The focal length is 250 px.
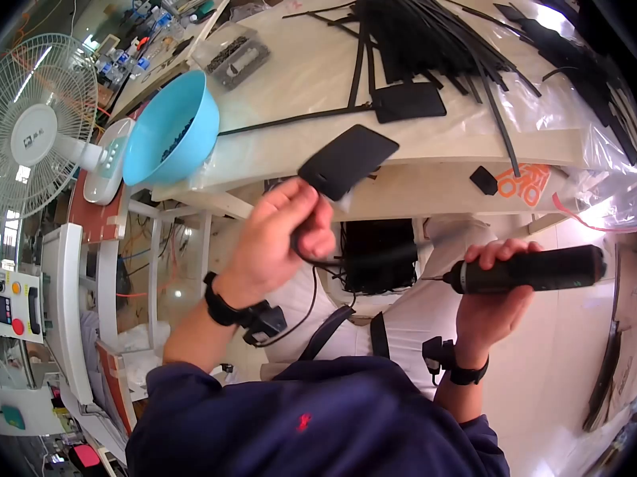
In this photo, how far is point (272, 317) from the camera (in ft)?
0.874

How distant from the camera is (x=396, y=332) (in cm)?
43.6

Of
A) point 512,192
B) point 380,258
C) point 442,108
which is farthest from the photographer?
point 380,258

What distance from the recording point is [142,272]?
1.484 metres

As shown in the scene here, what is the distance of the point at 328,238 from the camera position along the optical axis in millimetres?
247

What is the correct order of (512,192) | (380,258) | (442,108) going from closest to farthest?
(442,108)
(512,192)
(380,258)

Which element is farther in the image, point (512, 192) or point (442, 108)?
point (512, 192)

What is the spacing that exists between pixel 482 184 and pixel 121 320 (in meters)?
2.402

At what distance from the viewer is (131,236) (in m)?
1.566

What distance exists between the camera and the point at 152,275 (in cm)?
115.6

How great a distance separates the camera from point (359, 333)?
1.548ft

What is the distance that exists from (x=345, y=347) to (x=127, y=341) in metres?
1.324

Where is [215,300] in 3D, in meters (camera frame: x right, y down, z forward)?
(-0.117, 0.071, 0.254)

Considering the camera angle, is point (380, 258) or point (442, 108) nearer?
point (442, 108)

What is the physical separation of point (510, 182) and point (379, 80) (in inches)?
20.07

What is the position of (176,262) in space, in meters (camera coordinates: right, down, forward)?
(-0.910, 0.158, 1.374)

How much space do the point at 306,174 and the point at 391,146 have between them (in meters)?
0.094

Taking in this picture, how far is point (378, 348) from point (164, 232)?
1.610m

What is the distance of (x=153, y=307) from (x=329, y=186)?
4.538ft

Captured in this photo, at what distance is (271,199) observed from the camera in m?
0.243

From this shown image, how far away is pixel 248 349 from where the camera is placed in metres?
1.165

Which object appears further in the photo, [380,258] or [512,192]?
[380,258]

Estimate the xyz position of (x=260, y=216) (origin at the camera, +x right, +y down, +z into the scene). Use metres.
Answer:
(-0.056, -0.021, 0.235)
